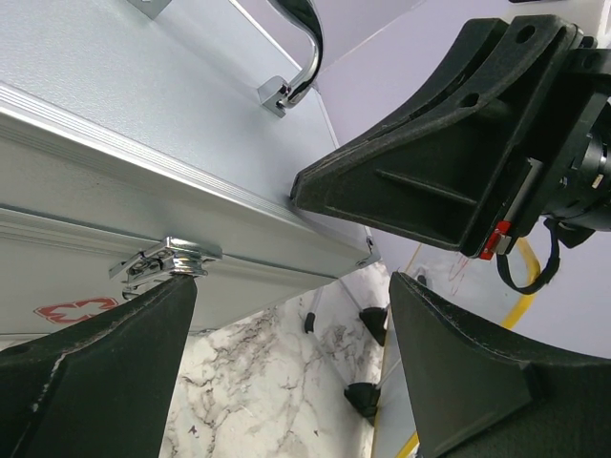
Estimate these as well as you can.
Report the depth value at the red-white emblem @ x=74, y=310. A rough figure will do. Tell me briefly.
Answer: In this image, the depth of the red-white emblem @ x=74, y=310 is roughly 19 centimeters.
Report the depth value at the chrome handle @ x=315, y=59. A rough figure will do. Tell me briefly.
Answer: In this image, the depth of the chrome handle @ x=315, y=59 is roughly 18 centimeters.
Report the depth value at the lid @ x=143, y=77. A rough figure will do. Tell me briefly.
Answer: In this image, the depth of the lid @ x=143, y=77 is roughly 12 centimeters.
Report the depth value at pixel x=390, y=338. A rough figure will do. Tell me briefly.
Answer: In this image, the depth of pixel x=390, y=338 is roughly 54 centimeters.
